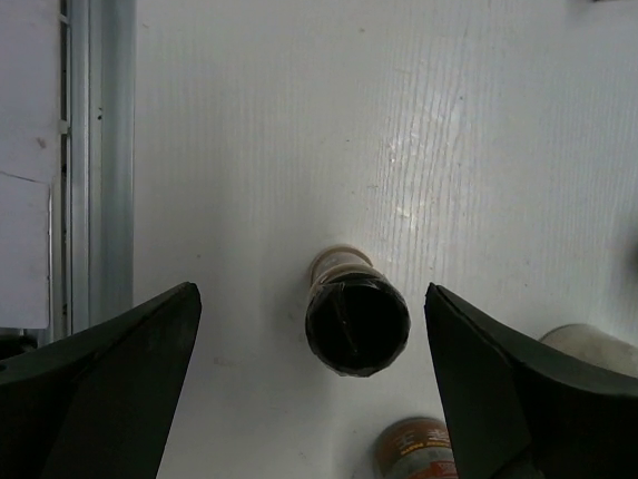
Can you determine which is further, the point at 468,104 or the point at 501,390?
the point at 468,104

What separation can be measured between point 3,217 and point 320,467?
249 millimetres

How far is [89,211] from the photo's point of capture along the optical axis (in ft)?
0.879

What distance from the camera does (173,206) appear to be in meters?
0.267

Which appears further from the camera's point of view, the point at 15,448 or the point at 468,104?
the point at 468,104

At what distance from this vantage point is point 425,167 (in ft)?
0.871

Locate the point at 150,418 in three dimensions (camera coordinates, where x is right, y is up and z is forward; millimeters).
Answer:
(-43, -46, 111)

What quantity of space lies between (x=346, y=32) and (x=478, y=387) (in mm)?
226

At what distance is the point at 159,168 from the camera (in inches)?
10.43

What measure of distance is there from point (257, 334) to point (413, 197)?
12.9cm

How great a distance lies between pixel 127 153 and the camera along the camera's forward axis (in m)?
0.265

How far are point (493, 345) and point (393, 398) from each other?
0.203 m

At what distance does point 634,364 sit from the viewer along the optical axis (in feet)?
0.691

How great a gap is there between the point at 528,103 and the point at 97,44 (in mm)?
261

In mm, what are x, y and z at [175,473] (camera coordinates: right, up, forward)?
(-93, -152, 281)

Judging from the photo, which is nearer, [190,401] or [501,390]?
[501,390]

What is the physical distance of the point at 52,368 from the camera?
0.078 m

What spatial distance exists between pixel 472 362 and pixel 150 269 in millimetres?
220

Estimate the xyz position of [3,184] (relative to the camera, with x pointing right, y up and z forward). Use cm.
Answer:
(-18.7, 3.3, 26.1)

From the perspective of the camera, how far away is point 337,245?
0.882 feet

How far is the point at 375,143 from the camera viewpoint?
0.264 metres
